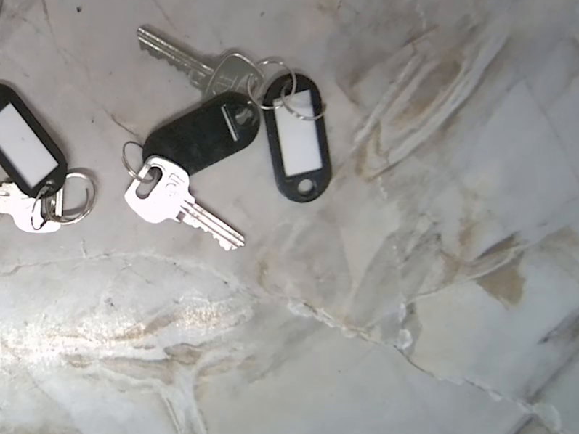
Ranking the spot at <312, 300> and the spot at <159, 82> by distance from the camera, which comes out farther?
[1] the spot at <312, 300>
[2] the spot at <159, 82>
1
I want to know how far the spot at <544, 98> is from the spot at <159, 82>.
[1] 6.0 in
[2] 9.5 in
1
Estimate how far the spot at <470, 136> lies from the spot at <189, 371> in the physical scene.
[1] 8.6 in
[2] 5.8 in
2
Kindly provide the distance between the spot at <312, 300> and the spot at <455, 175>.
[1] 2.9 in
[2] 6.1 in
1
Please verify whether the lens is less than 5 in from the spot at <544, 98>.
[1] No
[2] Yes
1
how far away is the spot at <455, 175> from the camera in this shot
[1] 15.5 in
[2] 9.2 in
[3] 26.1 in
[4] 44.0 in
2
How far away does the spot at <423, 29> sit from the point where this was shot?
[1] 1.2 in
[2] 8.5 in
[3] 2.3 in
[4] 4.4 in
2
